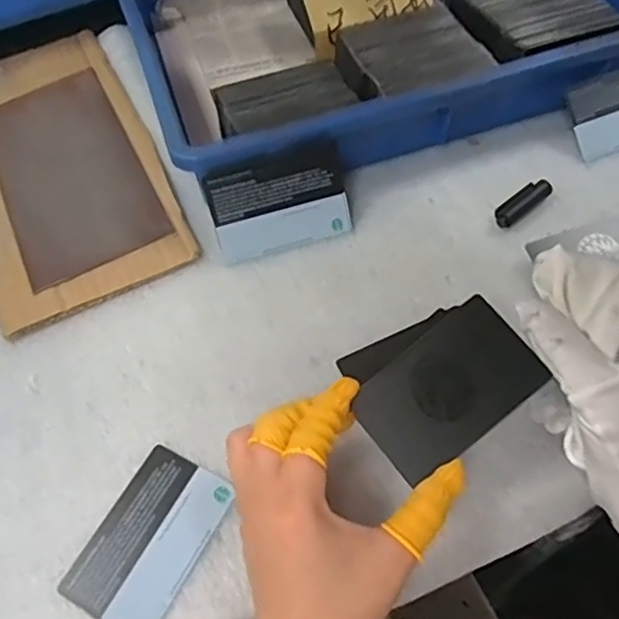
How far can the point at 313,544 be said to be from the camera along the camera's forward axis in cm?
26.6

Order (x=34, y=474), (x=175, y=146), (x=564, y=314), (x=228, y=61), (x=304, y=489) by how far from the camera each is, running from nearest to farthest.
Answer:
(x=304, y=489), (x=564, y=314), (x=34, y=474), (x=175, y=146), (x=228, y=61)

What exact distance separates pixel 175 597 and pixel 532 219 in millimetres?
312

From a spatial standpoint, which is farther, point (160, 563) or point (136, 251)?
point (136, 251)

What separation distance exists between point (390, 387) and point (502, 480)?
0.280 feet

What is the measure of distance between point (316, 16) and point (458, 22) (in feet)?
0.333

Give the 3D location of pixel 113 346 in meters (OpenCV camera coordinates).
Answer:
(-0.119, 0.022, 0.391)

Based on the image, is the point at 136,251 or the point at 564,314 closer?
the point at 564,314

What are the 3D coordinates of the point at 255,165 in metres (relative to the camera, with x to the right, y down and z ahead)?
(-0.034, -0.090, 0.404)

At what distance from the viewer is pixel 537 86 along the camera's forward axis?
17.28 inches

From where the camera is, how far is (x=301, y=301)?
15.90 inches

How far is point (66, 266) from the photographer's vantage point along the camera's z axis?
414mm

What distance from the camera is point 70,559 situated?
1.067 ft

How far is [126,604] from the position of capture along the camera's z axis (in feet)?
1.032

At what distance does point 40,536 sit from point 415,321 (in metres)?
0.239

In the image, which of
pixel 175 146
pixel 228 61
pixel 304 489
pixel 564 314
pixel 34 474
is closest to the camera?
pixel 304 489

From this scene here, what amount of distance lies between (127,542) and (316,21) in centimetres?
36.2

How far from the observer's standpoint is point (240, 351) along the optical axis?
388 millimetres

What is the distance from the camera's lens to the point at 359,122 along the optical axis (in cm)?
41.7

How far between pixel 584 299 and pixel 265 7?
40.2 cm

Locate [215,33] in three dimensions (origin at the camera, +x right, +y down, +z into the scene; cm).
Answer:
(-8.0, -23.4, 54.8)

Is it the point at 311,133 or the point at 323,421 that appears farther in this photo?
the point at 311,133

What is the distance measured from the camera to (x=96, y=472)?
1.151ft
